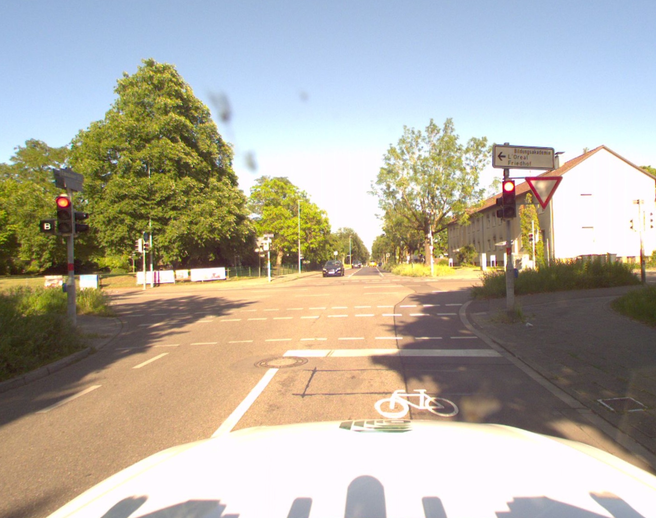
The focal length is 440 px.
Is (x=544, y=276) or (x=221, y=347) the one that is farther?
(x=544, y=276)

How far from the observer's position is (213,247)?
33446 millimetres

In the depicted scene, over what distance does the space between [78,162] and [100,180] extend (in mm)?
2254

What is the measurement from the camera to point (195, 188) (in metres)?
31.9

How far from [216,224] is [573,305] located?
78.6 feet

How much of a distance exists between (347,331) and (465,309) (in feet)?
14.5

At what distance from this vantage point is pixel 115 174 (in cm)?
3083

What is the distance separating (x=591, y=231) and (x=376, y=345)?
35.1 m

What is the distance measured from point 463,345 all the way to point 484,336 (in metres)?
0.95

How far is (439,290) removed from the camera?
18.5 metres

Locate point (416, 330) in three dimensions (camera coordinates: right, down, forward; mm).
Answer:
(1823, 1447, 8765)

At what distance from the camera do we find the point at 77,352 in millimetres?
8144

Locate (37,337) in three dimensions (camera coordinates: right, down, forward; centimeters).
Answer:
(-447, 120, 727)

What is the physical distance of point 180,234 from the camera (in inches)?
1160

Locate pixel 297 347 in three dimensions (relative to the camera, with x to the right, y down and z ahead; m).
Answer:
(-0.48, 1.48, 7.56)

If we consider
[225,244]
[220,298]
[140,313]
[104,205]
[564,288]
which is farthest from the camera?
[225,244]

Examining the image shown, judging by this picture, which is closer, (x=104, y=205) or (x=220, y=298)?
(x=220, y=298)

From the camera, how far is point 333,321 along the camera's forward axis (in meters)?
10.3

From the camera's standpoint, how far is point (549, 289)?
530 inches

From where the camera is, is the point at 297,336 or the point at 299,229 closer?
the point at 297,336

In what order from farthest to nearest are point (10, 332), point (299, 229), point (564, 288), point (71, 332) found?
point (299, 229)
point (564, 288)
point (71, 332)
point (10, 332)

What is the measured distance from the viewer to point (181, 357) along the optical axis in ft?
23.9

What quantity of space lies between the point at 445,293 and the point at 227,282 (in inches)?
789
